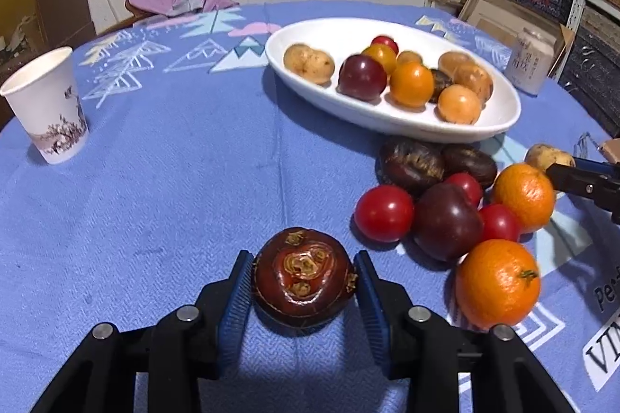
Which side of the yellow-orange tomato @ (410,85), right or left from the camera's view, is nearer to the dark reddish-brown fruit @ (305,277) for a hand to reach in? Left
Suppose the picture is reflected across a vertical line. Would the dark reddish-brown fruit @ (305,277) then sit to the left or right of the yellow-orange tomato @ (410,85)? Right
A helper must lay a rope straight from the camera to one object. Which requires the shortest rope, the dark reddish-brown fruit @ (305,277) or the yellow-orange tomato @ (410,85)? The dark reddish-brown fruit
